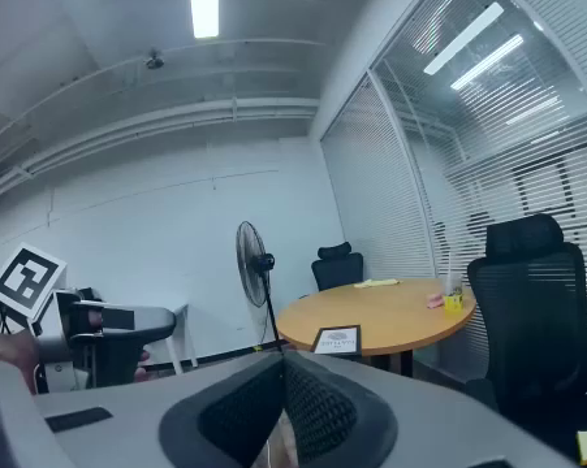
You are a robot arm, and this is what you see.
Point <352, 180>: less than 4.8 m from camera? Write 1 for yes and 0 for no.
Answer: 1
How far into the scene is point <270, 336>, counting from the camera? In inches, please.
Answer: 82.2 in
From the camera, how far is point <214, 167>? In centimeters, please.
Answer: 231.5 cm
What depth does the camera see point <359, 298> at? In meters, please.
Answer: 1.048 m
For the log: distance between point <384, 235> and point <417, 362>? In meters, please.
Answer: 1.137 m
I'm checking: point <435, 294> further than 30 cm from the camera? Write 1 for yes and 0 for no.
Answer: 1
